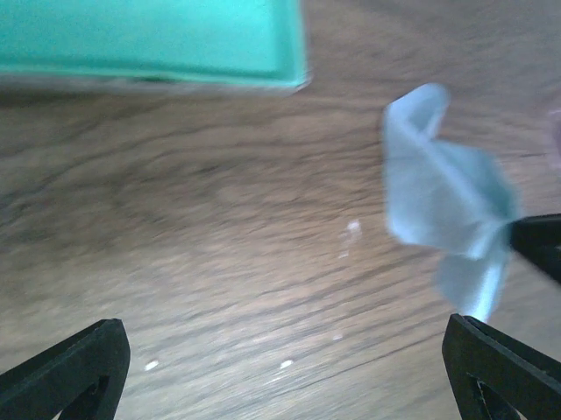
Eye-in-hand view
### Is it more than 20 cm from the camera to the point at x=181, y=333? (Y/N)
N

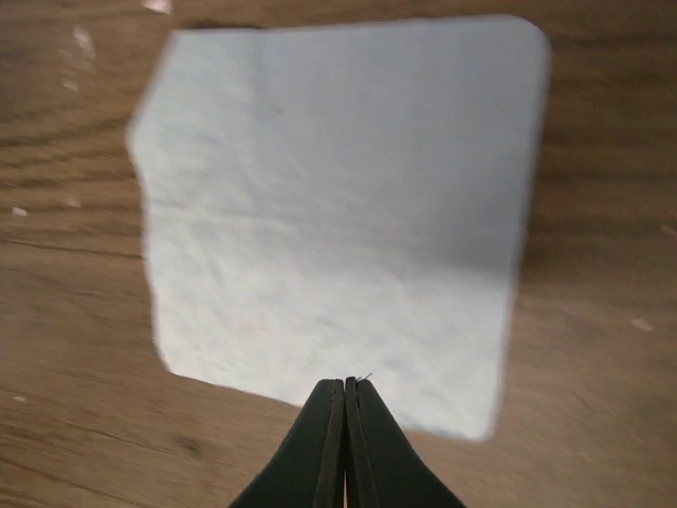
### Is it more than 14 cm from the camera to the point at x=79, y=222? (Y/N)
Y

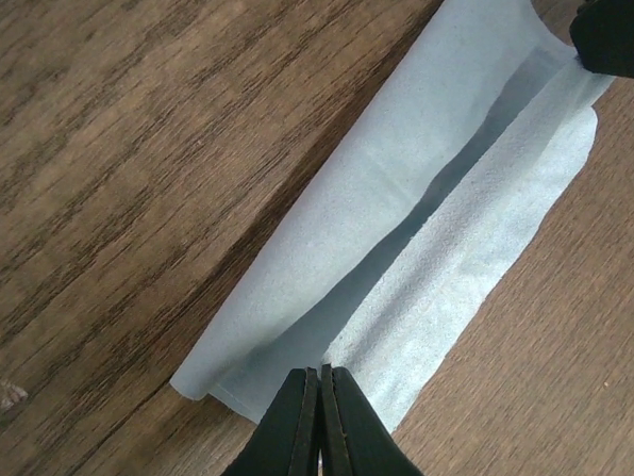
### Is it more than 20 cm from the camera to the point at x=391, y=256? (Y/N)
N

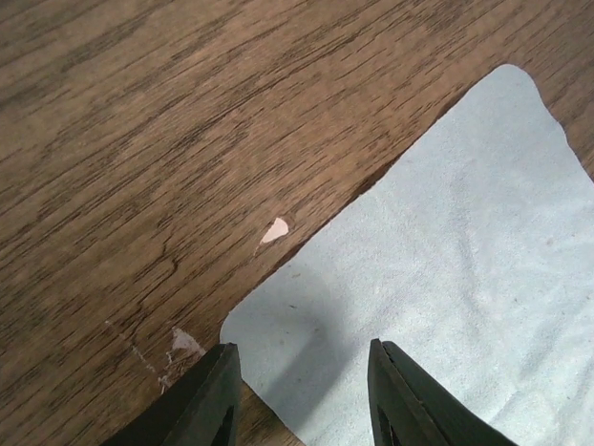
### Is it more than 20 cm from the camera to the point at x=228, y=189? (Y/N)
N

